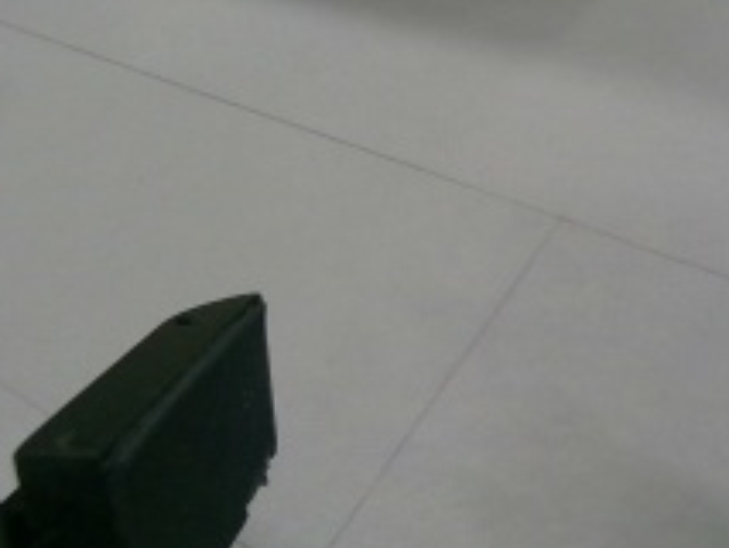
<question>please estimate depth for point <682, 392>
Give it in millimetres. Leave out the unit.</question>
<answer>132</answer>
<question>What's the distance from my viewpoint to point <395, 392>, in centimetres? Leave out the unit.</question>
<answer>14.9</answer>
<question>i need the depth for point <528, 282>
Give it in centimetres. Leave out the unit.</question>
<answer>15.7</answer>
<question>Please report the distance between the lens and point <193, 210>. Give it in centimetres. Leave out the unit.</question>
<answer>19.7</answer>
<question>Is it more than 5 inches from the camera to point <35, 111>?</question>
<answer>Yep</answer>
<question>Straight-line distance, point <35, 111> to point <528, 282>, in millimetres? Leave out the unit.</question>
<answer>161</answer>
